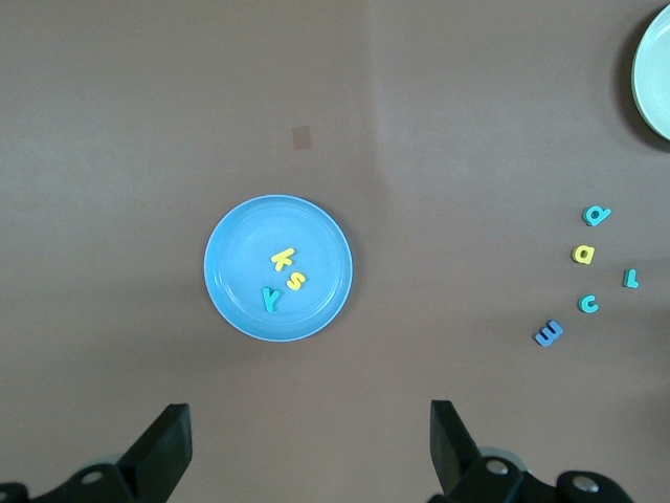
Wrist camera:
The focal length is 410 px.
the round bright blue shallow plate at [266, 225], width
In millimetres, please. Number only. 197
